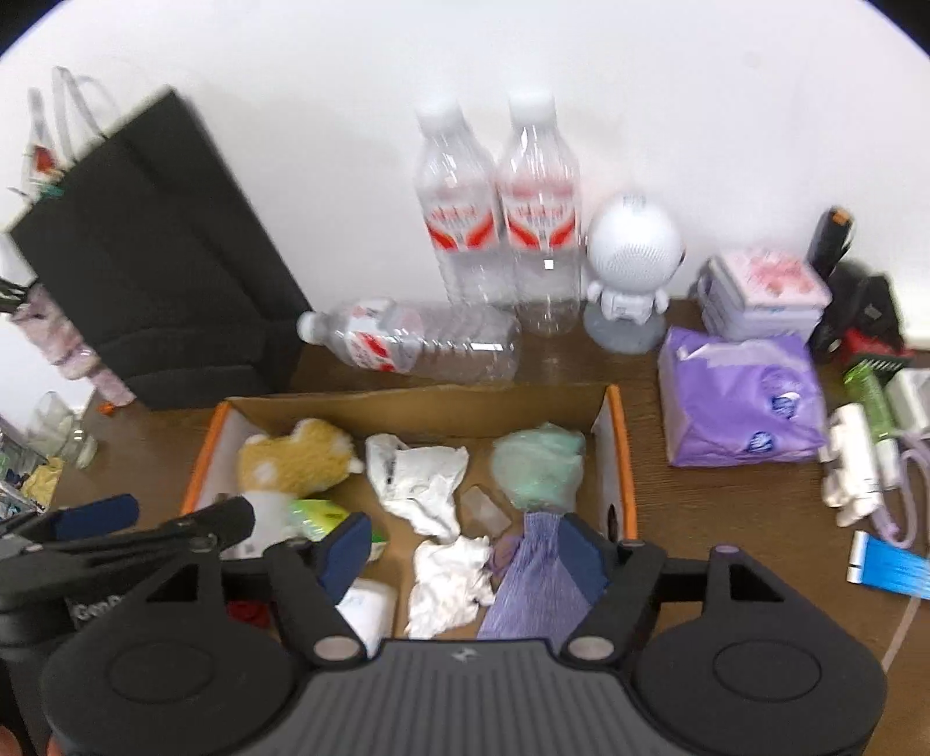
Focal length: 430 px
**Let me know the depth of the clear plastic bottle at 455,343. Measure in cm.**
I'd say 34.8 cm.

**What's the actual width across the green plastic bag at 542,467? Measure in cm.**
6.3 cm, roughly.

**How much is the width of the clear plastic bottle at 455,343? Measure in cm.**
About 6.4 cm, judging by the image.

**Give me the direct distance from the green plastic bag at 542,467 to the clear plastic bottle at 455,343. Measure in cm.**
Roughly 13.1 cm.

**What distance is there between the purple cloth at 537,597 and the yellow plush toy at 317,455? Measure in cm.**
Around 19.5 cm, point to point.

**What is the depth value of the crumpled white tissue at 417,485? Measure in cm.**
Approximately 30.9 cm.

